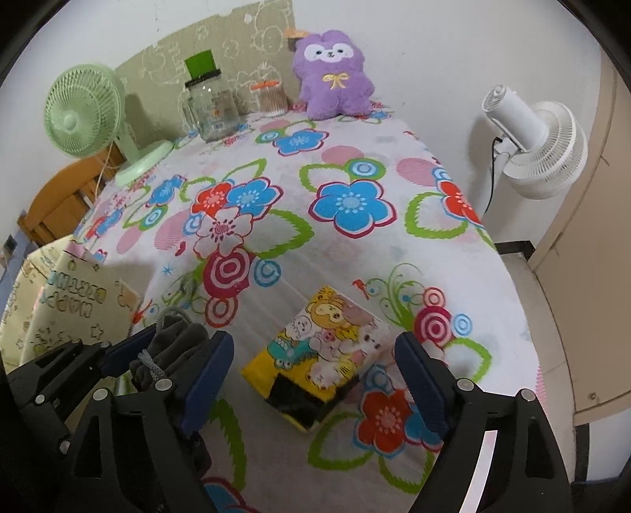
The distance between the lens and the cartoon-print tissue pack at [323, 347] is 4.8 inches.
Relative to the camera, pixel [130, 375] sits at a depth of 5.8 inches.
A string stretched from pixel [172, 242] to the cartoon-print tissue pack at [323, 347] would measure 8.1 inches.
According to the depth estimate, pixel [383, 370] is 5.3 inches from the camera.
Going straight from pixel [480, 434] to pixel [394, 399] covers 3.2 inches.
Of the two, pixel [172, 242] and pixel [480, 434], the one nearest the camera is pixel [480, 434].
